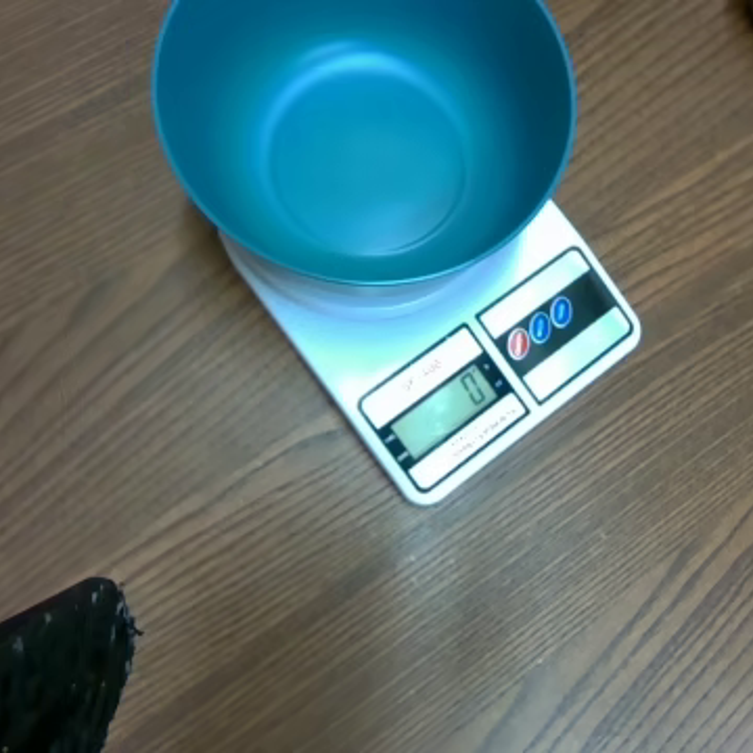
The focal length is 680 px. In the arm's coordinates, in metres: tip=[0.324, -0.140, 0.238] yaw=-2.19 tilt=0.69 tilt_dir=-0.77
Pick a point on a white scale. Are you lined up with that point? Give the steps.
White scale: pixel (448, 358)
Spot straight below the gripper: (393, 559)
Error right in the image ≈ 0.023 m
Error up in the image ≈ 0.096 m
Image right, in the arm's axes = (cos(yaw), sin(yaw)) = (cos(-2.19), sin(-2.19)) = (-0.580, -0.814)
Image up, in the arm's axes = (-sin(yaw), cos(yaw)) = (0.814, -0.580)
Move = error right * image right + error up * image up = 0.023 * (-0.580, -0.814) + 0.096 * (0.814, -0.580) = (0.065, -0.074) m
Goal = tip + move = (0.324, -0.140) + (0.065, -0.074) = (0.389, -0.214) m
Distance to move = sqrt(0.065^2 + (-0.074)^2) = 0.098 m
Lined up (within 0.02 m)? 0.098 >= 0.02, so no
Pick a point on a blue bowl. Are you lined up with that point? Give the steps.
Blue bowl: pixel (364, 116)
Spot straight below the gripper: (393, 559)
Error right in the image ≈ -0.023 m
Error up in the image ≈ 0.208 m
Image right, in the arm's axes = (cos(yaw), sin(yaw)) = (cos(-2.19), sin(-2.19)) = (-0.580, -0.814)
Image up, in the arm's axes = (-sin(yaw), cos(yaw)) = (0.814, -0.580)
Move = error right * image right + error up * image up = -0.023 * (-0.580, -0.814) + 0.208 * (0.814, -0.580) = (0.183, -0.102) m
Goal = tip + move = (0.324, -0.140) + (0.183, -0.102) = (0.507, -0.242) m
Distance to move = sqrt(0.183^2 + (-0.102)^2) = 0.210 m
Lined up (within 0.02 m)? 0.210 >= 0.02, so no
